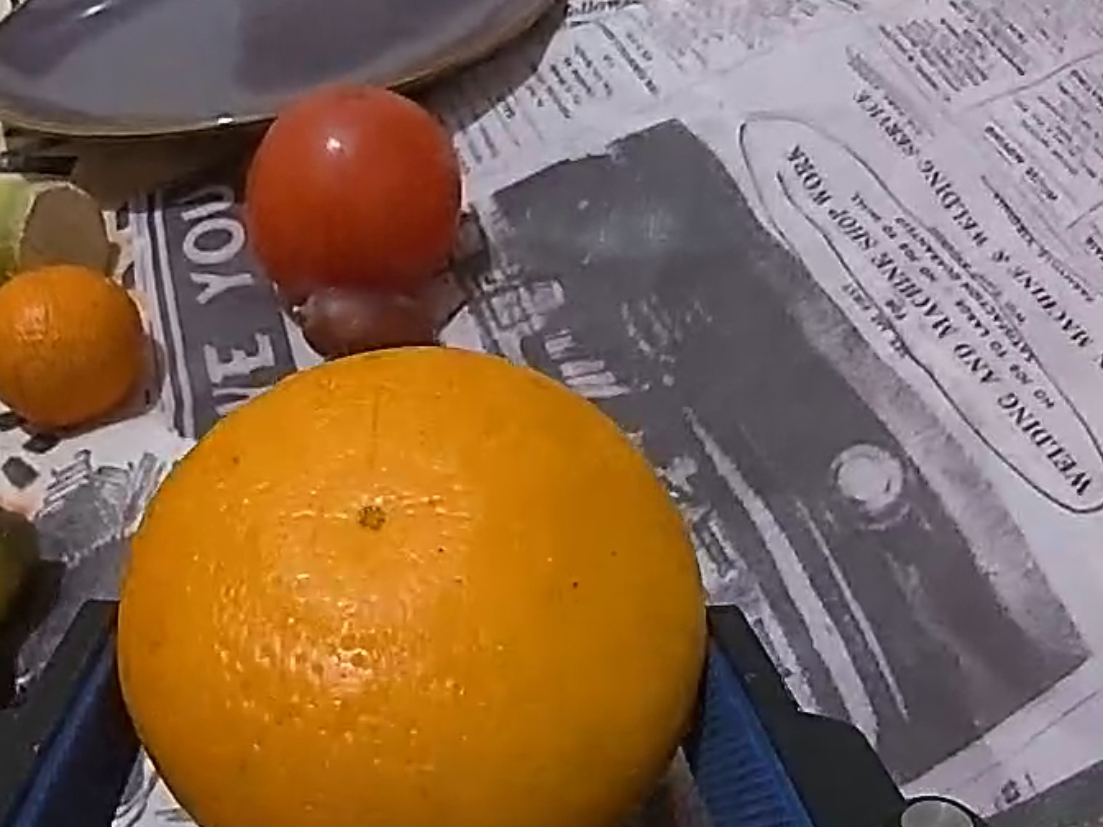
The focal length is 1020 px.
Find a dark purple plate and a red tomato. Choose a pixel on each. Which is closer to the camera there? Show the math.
Dark purple plate: at (201, 27), depth ~ 33.6 cm
Red tomato: at (355, 174), depth ~ 20.7 cm
Depths: 20.7 < 33.6
Closer to the camera: red tomato
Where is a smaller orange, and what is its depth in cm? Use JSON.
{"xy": [64, 345], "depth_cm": 20.6}
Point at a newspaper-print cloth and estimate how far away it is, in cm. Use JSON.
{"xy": [875, 181], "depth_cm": 22.5}
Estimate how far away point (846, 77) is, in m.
0.250
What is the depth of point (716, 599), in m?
0.164
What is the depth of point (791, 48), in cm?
26.3
